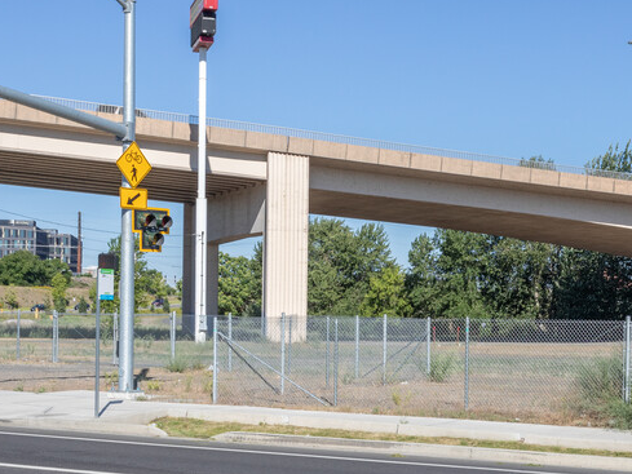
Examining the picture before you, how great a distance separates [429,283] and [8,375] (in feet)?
169

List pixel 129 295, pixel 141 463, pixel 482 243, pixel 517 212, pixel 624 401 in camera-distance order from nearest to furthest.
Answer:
pixel 141 463
pixel 624 401
pixel 129 295
pixel 517 212
pixel 482 243

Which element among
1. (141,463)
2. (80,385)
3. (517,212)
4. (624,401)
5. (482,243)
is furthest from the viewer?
(482,243)

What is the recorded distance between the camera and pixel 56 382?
26.6 m

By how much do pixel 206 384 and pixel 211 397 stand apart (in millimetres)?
2687

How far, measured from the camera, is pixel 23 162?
156 ft

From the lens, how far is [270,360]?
26.5 meters

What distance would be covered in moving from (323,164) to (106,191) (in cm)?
1304

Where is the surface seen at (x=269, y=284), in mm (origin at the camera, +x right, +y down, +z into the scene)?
(-2022, 2140, 47155)

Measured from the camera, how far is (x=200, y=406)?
66.3 feet

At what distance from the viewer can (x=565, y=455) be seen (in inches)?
577

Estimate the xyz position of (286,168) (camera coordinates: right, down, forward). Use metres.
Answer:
(-1.26, -2.99, 47.39)

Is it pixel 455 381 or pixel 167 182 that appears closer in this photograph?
pixel 455 381

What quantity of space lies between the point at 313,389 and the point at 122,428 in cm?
620

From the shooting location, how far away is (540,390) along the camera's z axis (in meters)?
22.7

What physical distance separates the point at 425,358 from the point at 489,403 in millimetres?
6864

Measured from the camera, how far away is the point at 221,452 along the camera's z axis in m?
15.2

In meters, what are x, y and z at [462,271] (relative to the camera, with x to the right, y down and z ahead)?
(10.69, 2.53, 76.57)

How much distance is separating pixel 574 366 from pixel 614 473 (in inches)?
357

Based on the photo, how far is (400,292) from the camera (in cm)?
7824

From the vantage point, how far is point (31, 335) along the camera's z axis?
66.6 metres

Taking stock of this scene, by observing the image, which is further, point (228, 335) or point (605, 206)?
point (605, 206)

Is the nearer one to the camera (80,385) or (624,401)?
(624,401)
